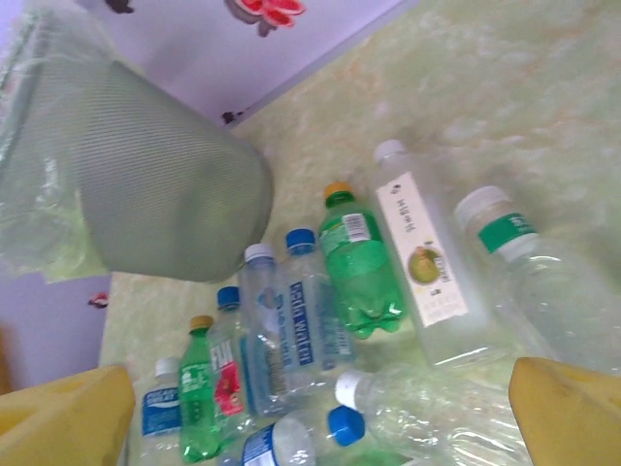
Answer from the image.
- What distance separates the green bottle @ 362,271 from the camera? Use centimeters. Round it. Digits only.
= 32
- How far does the camera sit from the pale-labelled bottle @ 419,257? Use centimeters. Round it. Digits only.
= 28
- Looking at the pale-labelled bottle @ 419,257, how wide is it? Use centimeters. Round it. Digits only.
= 5
